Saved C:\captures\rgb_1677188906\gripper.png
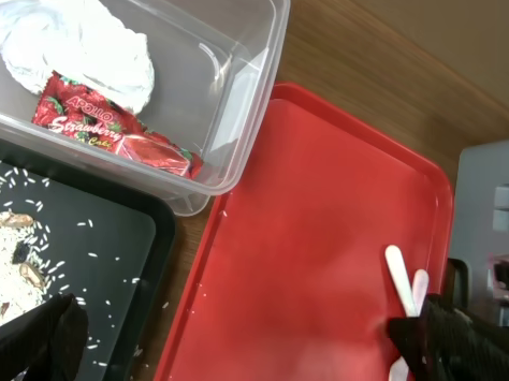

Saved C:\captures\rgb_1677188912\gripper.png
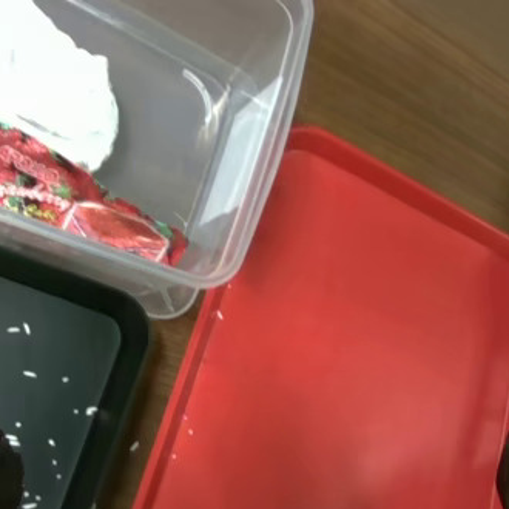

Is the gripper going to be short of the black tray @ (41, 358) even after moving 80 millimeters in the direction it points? yes
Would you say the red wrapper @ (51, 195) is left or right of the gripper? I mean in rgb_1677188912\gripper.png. left
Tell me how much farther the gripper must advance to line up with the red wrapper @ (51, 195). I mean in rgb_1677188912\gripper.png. 209 millimeters
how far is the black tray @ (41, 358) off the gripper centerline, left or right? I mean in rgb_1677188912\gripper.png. 127 millimeters to the left
